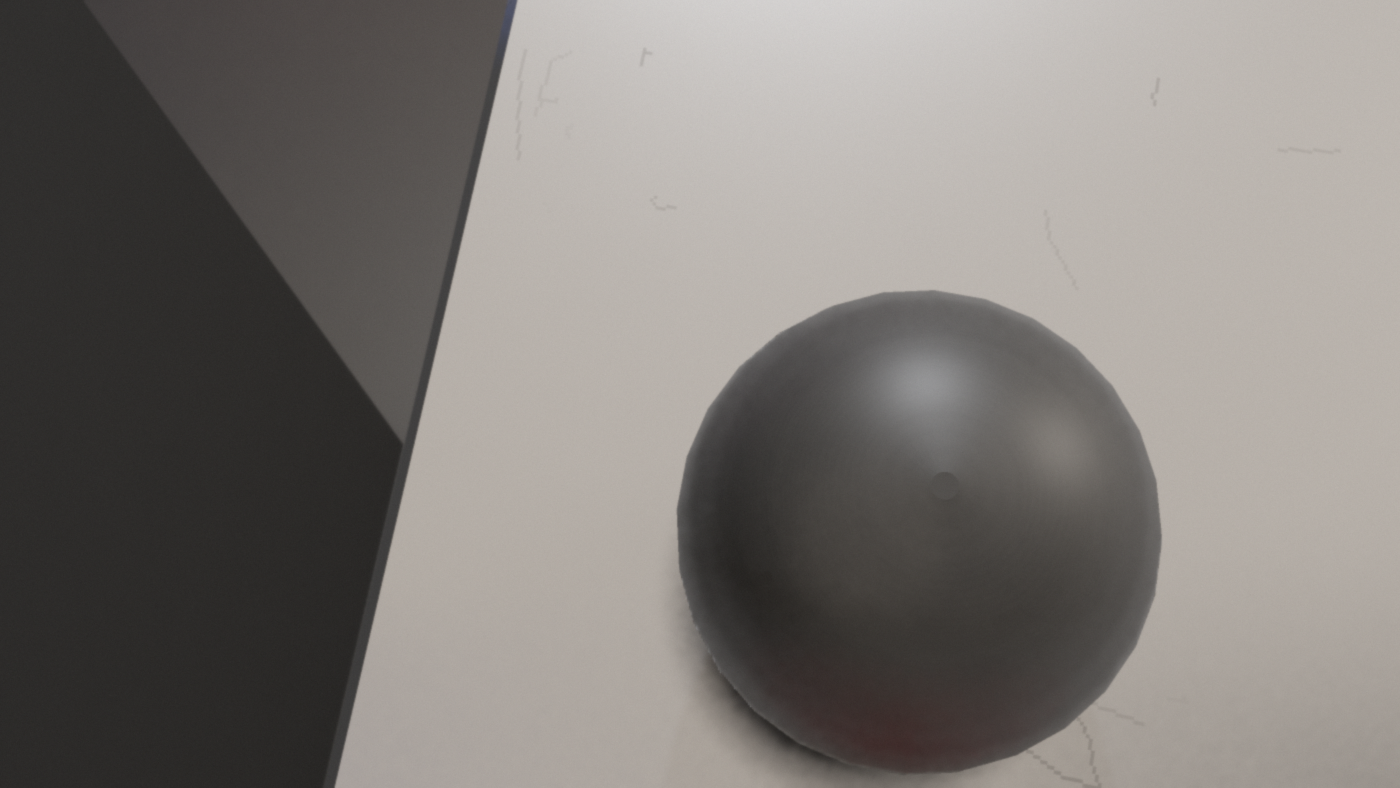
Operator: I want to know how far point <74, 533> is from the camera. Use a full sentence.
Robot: Point <74, 533> appears at a camera distance of 0.692m.
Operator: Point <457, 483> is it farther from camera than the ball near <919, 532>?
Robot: yes
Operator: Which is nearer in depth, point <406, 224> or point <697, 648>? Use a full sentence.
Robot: Of point <406, 224> and point <697, 648>, nearest the camera position is point <697, 648>.
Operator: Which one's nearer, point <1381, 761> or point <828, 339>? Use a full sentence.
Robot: Between point <828, 339> and point <1381, 761>, the nearer to the camera turns out to be point <828, 339>.
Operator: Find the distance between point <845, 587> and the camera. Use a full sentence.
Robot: Point <845, 587> lies at roughly 0.240m from the camera.
